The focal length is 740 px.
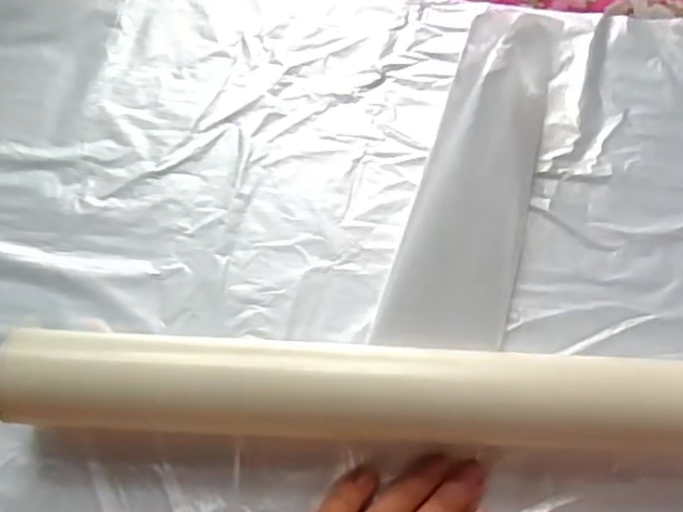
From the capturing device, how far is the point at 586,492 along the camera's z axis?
314mm

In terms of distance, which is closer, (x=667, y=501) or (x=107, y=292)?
(x=667, y=501)

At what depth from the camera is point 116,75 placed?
39.5cm

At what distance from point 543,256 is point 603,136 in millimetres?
75

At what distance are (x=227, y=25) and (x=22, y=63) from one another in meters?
0.10

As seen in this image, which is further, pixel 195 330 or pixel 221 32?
pixel 221 32

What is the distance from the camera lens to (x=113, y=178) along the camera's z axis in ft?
1.23

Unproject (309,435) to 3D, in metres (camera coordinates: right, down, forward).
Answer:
(-0.013, 0.080, 0.331)

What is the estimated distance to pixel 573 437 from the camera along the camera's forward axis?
0.32m

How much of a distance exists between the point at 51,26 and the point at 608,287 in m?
0.31

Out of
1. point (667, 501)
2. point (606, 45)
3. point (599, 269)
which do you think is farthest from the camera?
point (606, 45)

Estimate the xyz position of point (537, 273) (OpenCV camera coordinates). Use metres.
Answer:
(0.095, 0.008, 0.346)

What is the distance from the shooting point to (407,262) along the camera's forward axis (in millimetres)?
342

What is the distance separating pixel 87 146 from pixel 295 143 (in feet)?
0.33

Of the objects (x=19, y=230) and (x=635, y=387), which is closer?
(x=635, y=387)

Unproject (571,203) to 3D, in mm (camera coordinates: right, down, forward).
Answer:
(115, -26, 357)

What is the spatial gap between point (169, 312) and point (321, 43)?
0.16 metres

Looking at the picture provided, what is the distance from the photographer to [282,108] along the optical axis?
38.2cm

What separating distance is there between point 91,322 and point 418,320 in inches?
5.91

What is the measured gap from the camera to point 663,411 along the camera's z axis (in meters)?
0.31

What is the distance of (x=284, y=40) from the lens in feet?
1.30

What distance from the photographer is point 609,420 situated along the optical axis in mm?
318

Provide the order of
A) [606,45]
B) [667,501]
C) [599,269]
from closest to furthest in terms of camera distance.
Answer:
[667,501] → [599,269] → [606,45]
